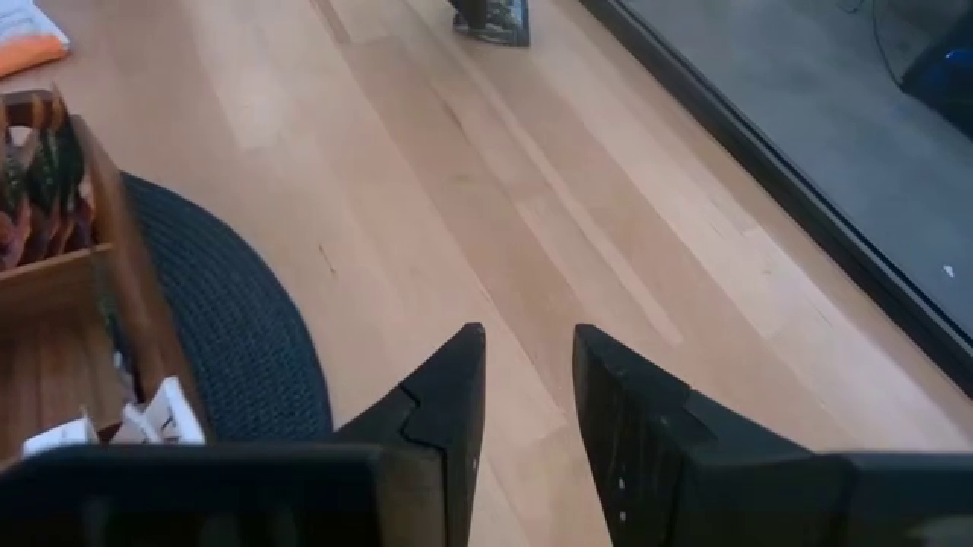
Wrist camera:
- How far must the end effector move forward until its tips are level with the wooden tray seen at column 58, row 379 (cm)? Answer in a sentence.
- The forward offset of the wooden tray seen at column 58, row 379 from the gripper's fingertips along the gripper's pointing direction is 9 cm.
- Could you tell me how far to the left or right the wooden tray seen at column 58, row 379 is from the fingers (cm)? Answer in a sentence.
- Lining my fingers up with the wooden tray seen at column 58, row 379 takes a sideways move of 20 cm left.
